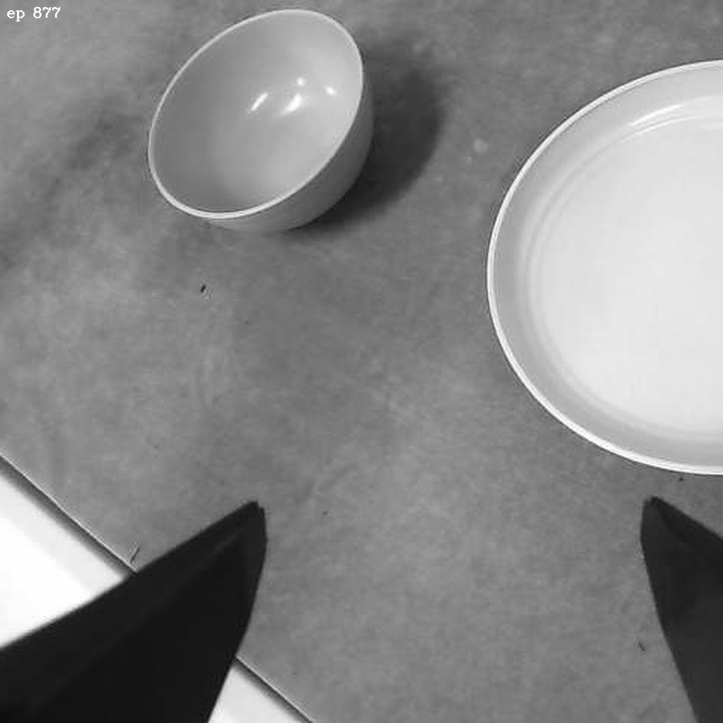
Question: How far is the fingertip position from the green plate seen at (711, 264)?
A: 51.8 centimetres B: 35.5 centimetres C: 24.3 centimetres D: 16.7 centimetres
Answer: C

